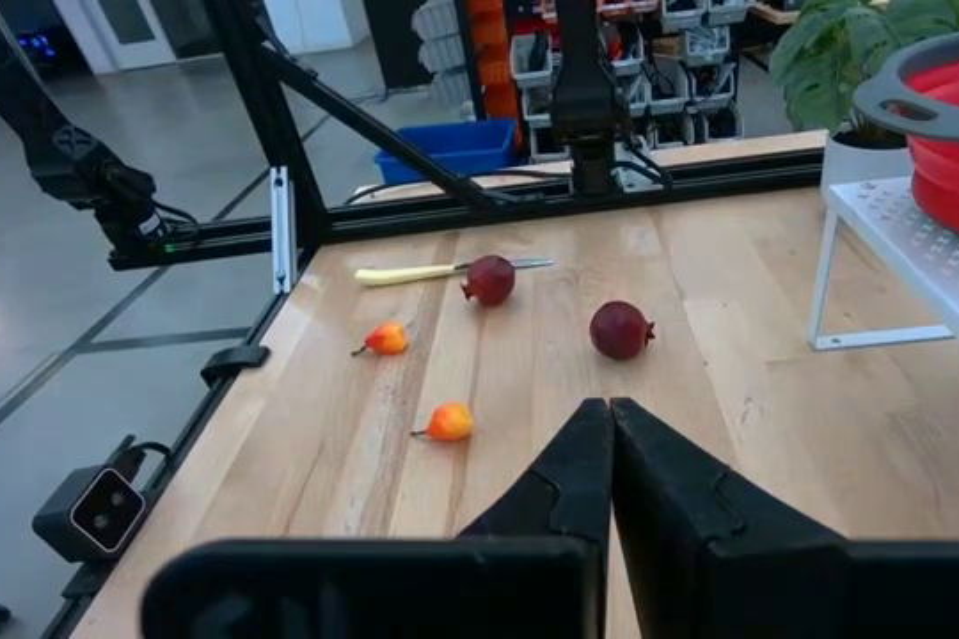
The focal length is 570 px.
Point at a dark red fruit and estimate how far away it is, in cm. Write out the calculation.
Location: (622, 334)
Edges: (599, 309), (640, 351)
Apparent size = √((640 − 599)² + (351 − 309)²) = 59 px
Actual size ≈ 4.8 cm
Depth = focal length × actual size ÷ apparent size = 570 × 4.8 ÷ 59 = 46.4 cm
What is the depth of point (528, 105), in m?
2.291
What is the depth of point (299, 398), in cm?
49.1
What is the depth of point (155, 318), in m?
2.221
